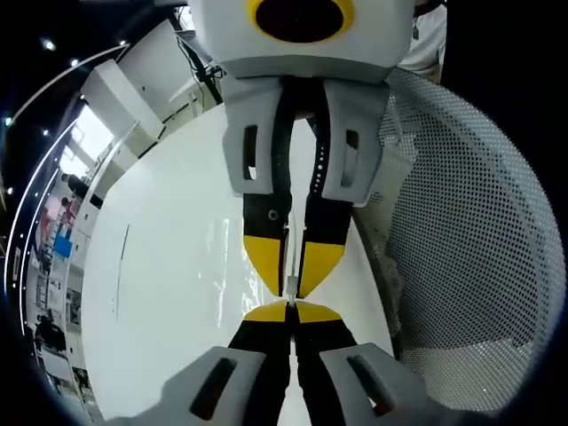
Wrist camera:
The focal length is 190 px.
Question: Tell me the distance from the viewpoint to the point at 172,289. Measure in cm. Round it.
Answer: about 27 centimetres

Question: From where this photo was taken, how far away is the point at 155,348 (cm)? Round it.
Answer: about 22 centimetres

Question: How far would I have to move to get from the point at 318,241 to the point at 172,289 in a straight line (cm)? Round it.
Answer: about 30 centimetres

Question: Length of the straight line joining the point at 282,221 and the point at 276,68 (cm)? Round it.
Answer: about 9 centimetres

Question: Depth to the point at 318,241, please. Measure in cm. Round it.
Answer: about 12 centimetres

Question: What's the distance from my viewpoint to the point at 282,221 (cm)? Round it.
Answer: about 12 centimetres

